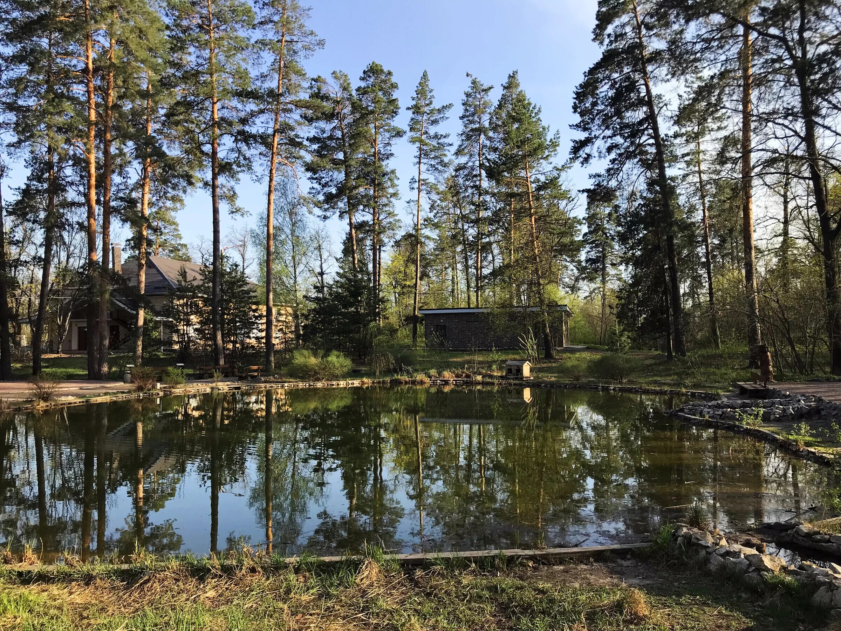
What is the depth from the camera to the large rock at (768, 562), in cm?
352.0
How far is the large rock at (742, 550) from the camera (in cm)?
370.5
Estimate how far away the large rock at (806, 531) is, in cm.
427.0
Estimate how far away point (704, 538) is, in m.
3.943
